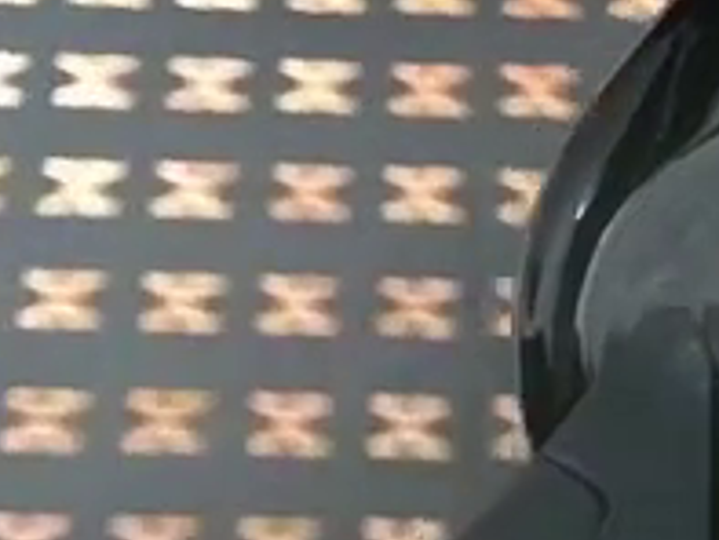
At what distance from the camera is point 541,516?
67 mm

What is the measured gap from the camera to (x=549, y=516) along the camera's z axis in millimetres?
67

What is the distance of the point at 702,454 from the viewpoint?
0.247 feet

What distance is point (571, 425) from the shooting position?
78mm
